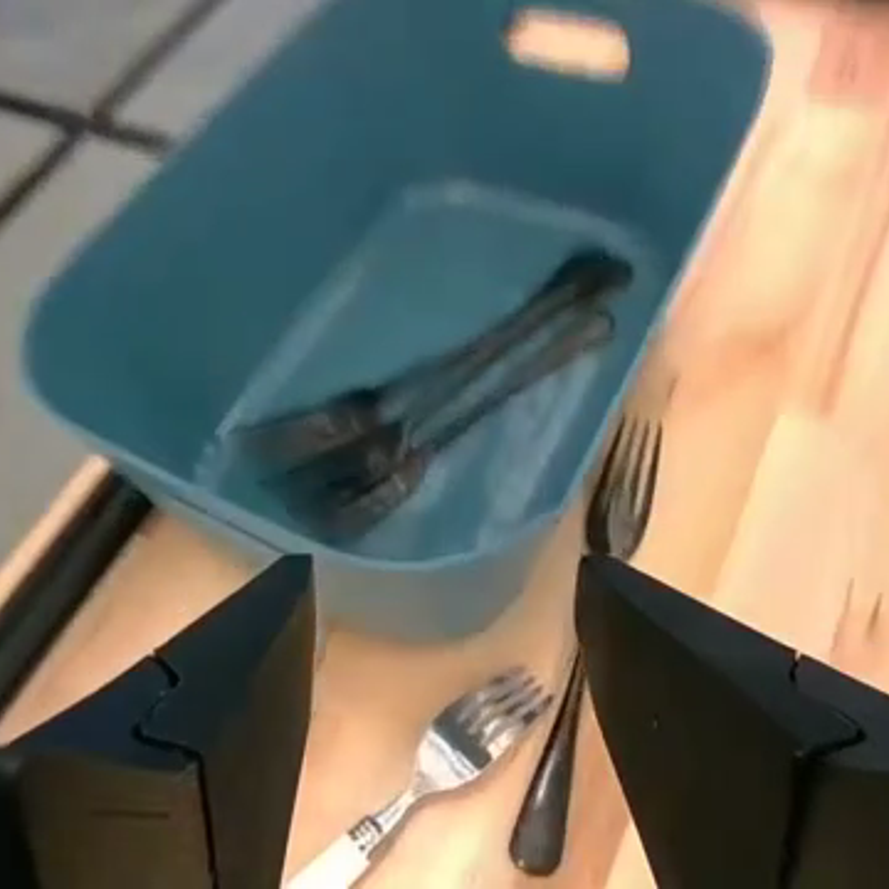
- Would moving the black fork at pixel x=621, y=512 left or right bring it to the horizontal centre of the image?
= left
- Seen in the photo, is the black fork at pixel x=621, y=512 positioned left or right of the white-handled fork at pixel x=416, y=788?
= right
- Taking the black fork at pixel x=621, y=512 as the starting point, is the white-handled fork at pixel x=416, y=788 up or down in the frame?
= down
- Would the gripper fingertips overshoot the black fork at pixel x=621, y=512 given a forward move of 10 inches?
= Yes.
